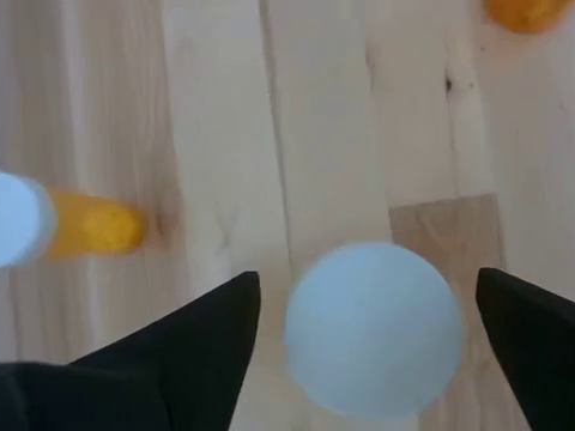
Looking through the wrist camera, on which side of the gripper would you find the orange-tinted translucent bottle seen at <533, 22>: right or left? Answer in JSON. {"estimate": "right"}
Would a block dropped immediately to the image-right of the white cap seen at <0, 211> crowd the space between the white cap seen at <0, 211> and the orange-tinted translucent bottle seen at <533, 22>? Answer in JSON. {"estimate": "yes"}
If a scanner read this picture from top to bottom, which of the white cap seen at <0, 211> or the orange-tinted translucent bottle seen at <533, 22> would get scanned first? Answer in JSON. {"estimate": "the orange-tinted translucent bottle"}
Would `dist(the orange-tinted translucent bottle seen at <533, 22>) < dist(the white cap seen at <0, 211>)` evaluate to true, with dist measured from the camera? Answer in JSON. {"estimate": "no"}
